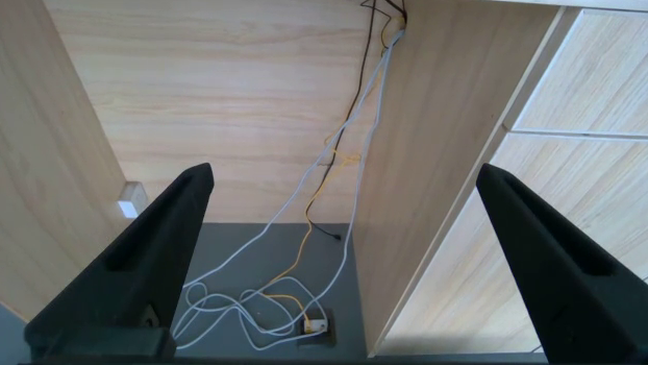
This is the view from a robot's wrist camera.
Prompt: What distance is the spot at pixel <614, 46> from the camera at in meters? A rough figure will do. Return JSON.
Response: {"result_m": 0.32}

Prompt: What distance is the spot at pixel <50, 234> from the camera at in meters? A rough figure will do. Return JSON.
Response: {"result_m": 0.77}

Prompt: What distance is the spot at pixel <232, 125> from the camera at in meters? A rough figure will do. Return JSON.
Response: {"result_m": 0.98}

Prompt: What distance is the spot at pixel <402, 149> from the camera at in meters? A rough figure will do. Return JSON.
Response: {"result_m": 0.75}

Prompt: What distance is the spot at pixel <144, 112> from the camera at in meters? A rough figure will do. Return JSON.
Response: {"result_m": 0.94}

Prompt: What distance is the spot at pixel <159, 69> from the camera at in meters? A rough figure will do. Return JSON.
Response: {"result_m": 0.86}

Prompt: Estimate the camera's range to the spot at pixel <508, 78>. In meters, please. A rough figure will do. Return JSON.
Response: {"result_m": 0.40}

